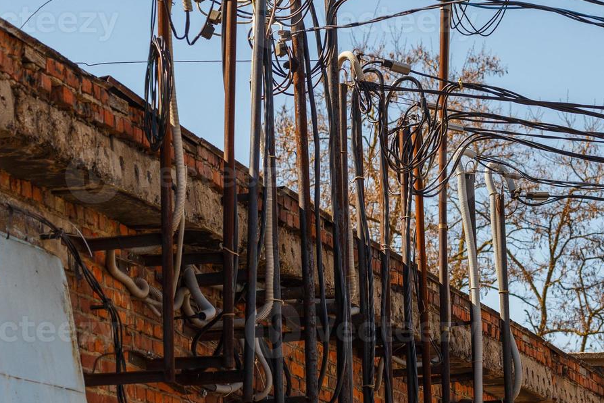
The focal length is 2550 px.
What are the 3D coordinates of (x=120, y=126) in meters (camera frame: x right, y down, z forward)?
(-0.81, -0.33, 11.39)

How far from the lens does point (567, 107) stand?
1389 centimetres

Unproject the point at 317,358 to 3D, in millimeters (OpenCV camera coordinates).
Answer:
(92, 902, 14689)

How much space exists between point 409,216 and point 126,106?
13.6 feet

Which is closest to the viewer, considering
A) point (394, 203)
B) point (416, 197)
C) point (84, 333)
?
point (84, 333)

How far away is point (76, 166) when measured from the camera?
34.9 ft

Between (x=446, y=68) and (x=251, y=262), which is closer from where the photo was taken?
(x=251, y=262)

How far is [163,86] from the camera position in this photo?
1142cm

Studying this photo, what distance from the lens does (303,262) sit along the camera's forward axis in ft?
42.5

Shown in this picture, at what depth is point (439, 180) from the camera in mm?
16353

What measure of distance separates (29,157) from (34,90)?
10.7 inches

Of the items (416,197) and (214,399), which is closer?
(214,399)

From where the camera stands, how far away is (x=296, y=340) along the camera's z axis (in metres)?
13.5

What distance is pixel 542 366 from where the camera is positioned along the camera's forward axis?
2007 centimetres

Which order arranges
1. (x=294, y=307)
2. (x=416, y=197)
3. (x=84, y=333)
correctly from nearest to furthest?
1. (x=84, y=333)
2. (x=294, y=307)
3. (x=416, y=197)

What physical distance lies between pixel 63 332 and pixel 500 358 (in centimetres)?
829

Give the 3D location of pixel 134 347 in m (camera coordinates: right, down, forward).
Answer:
(-0.78, 0.68, 11.87)

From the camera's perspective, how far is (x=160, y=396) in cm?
1199

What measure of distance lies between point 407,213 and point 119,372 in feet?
15.5

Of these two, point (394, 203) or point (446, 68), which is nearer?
point (446, 68)

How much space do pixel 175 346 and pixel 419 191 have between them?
12.9ft

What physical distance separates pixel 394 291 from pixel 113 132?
540cm

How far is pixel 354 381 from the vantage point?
1602cm
